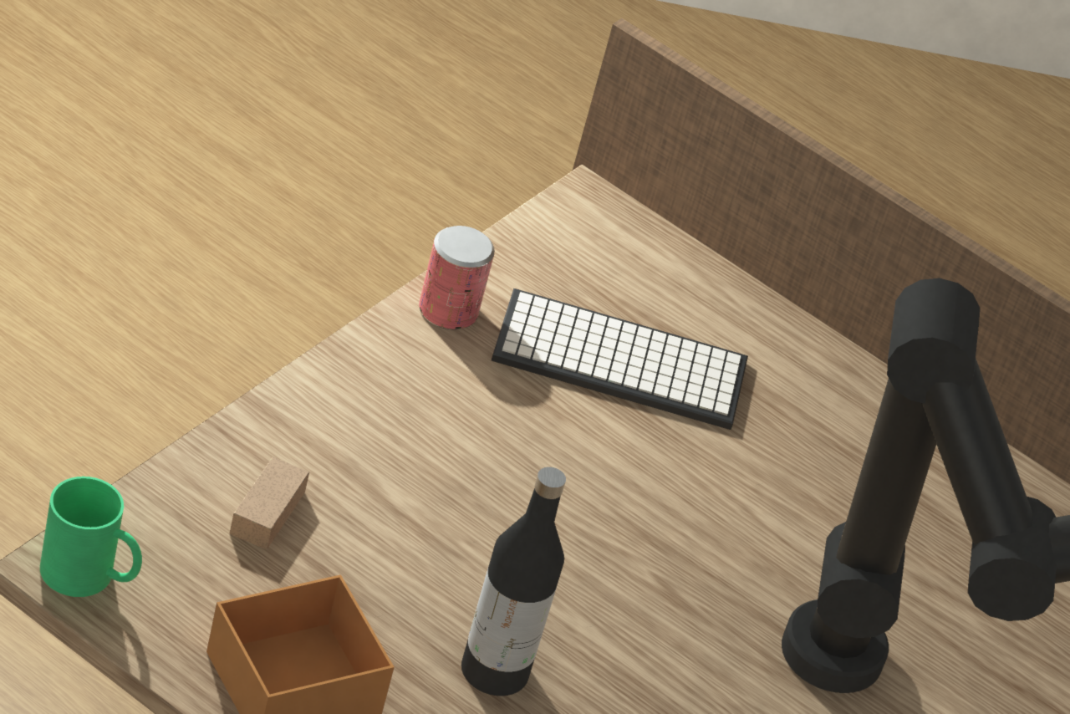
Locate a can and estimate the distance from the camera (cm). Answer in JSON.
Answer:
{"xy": [456, 277], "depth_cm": 397.0}

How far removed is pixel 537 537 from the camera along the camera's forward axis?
3.471 meters

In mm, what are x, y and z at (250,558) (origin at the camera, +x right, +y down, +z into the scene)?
(-316, 223, 3684)

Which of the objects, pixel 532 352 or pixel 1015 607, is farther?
pixel 532 352

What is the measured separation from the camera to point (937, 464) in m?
4.034

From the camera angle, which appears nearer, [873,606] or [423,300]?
[873,606]

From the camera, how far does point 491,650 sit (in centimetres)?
356.5

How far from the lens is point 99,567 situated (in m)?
3.568

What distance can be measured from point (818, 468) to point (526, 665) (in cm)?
56.3

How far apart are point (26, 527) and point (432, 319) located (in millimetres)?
984

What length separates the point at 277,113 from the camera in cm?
555.3

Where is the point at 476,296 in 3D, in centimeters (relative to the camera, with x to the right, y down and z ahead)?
(-7.0, -7.3, 400.3)

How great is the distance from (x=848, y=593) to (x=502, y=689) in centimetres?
39.1

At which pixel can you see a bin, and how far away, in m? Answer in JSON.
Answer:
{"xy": [299, 651], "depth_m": 3.593}

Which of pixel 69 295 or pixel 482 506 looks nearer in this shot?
pixel 482 506

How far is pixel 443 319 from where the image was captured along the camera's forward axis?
401.6 centimetres

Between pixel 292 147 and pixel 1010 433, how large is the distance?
178.0 centimetres

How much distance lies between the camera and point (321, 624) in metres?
3.626

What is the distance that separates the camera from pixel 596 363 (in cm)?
402.0
